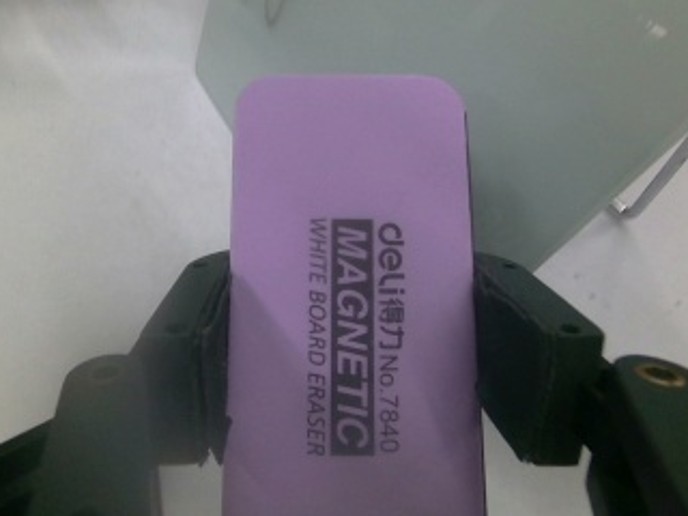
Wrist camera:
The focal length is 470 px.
- From this vantage point, how far off is the point at (398, 478)?
- It's roughly 3.4 in from the lens.
- Please estimate how far the point at (519, 201) lies from the purple whiteboard eraser at (351, 312).
- About 2.6 in.
- Is the point at (52, 246) at a shallower depth than the point at (519, 201)? True or false?
- false
